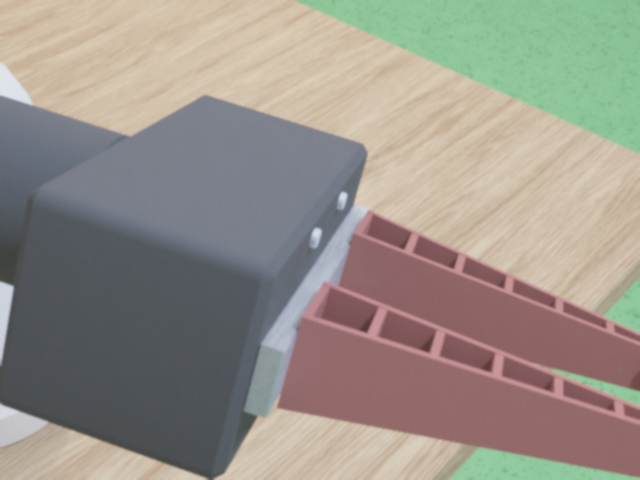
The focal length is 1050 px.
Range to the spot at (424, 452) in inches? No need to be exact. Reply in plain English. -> That's 28 inches.
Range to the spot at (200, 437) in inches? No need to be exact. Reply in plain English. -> That's 9 inches.
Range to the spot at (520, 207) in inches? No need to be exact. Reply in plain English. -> That's 37 inches.
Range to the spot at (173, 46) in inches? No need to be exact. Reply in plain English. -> That's 44 inches.
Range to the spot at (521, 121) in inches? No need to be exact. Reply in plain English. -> That's 41 inches.
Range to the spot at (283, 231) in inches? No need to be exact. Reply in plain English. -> That's 10 inches.
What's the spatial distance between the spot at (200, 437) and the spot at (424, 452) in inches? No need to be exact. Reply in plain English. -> It comes to 20 inches.
